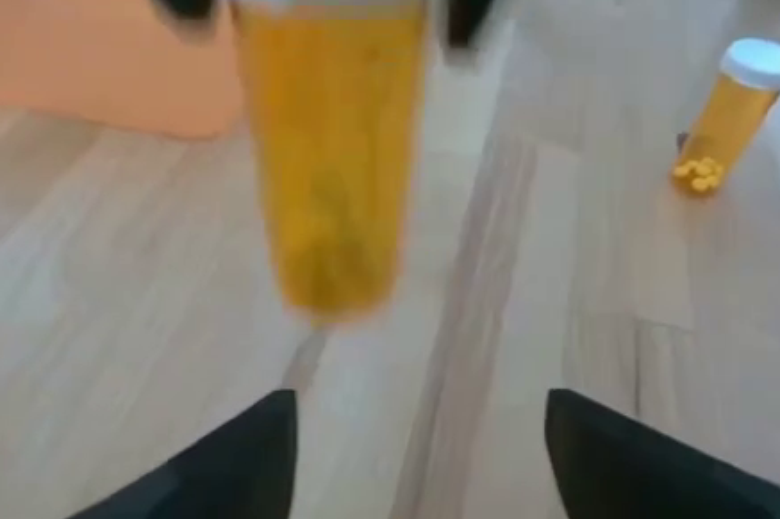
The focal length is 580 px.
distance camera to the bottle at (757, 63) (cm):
22.1
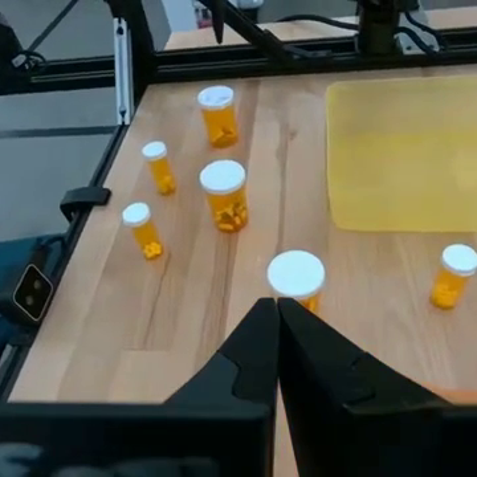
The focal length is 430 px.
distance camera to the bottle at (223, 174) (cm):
42.7
